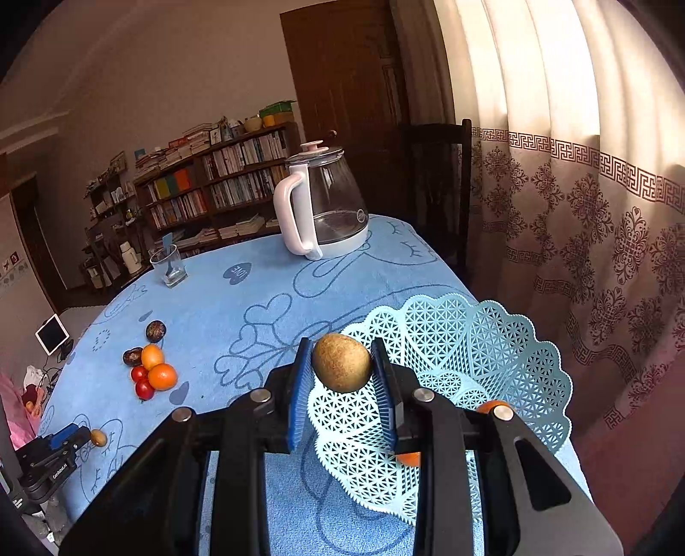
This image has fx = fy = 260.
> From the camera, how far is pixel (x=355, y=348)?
~4.2 in
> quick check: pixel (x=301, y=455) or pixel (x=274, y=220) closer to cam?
pixel (x=301, y=455)
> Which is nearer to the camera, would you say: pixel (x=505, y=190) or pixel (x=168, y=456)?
pixel (x=168, y=456)
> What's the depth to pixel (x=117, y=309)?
~17.8 in
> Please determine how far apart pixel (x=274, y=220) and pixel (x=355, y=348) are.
~79.9 in
